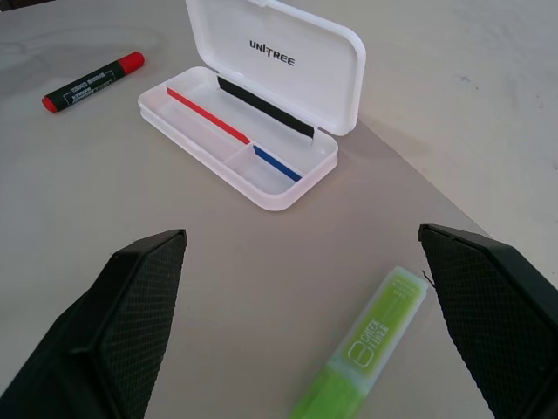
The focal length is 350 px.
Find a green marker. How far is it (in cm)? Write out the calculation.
Location: (366, 348)
Edges: (343, 340), (382, 367)
Apparent size = sqrt((382 - 343)^2 + (367 - 340)^2) = 47 px
Actual size ≈ 2.4 cm
Depth = focal length * actual size / apparent size = 350 * 2.4 / 47 = 17.9 cm
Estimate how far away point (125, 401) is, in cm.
6.3
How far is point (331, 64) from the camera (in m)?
0.243
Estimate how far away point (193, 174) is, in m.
0.288
